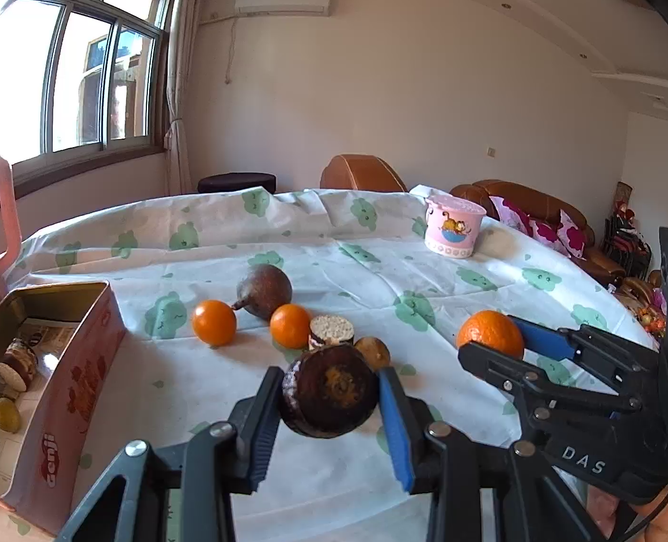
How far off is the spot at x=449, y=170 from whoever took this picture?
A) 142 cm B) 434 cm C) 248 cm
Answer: C
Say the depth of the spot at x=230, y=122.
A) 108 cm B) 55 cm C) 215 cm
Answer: C
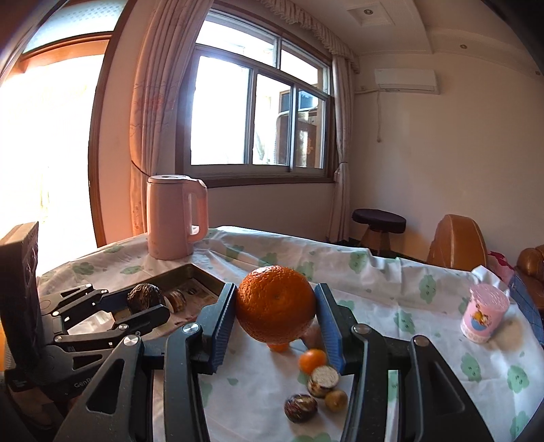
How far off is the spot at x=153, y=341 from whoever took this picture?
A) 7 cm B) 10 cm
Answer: A
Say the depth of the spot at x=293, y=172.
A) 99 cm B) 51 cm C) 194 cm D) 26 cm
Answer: C
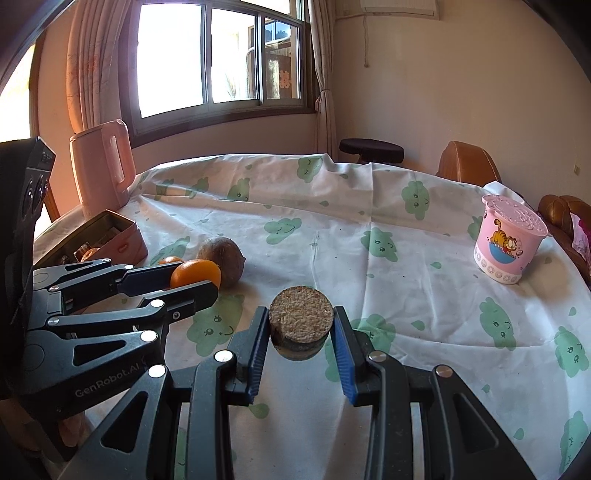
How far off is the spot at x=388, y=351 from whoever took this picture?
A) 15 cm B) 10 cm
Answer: A
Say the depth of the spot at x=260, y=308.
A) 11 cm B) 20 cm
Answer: A
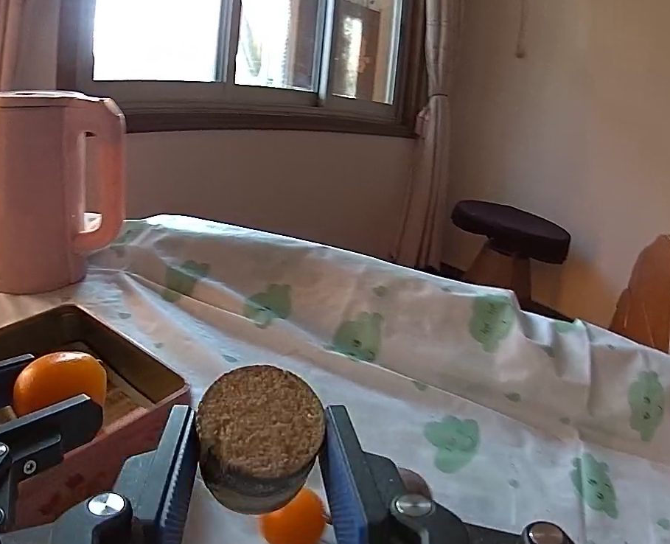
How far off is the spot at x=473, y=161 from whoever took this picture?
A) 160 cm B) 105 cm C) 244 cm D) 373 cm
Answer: C
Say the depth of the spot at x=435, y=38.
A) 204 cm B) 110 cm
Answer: A
